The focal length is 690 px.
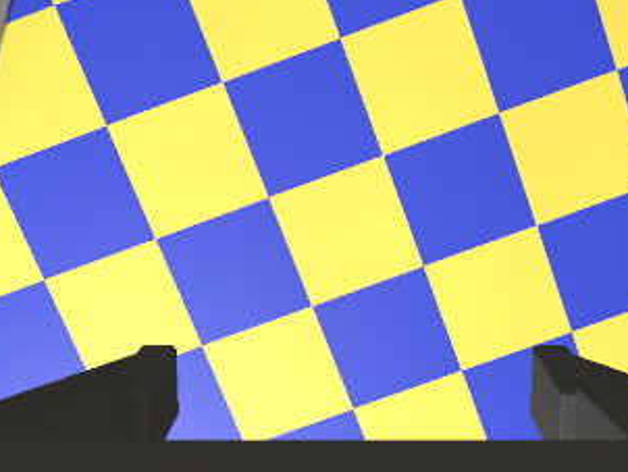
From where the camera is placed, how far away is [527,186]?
23.5 centimetres

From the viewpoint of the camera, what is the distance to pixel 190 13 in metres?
0.226

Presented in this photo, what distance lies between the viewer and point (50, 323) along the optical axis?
0.838ft

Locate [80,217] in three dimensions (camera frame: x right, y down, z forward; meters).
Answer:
(-0.081, -0.007, 0.245)

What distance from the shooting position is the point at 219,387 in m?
0.259

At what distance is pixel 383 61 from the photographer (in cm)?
22.7

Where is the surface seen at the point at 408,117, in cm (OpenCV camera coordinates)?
(3.2, -4.0, 23.1)

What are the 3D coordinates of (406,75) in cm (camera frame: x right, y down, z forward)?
(3.1, -5.4, 22.8)

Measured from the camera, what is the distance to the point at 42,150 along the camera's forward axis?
0.240 m

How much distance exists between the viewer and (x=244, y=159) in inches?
9.34

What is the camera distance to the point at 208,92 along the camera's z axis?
0.232m

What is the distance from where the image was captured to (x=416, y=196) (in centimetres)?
23.8
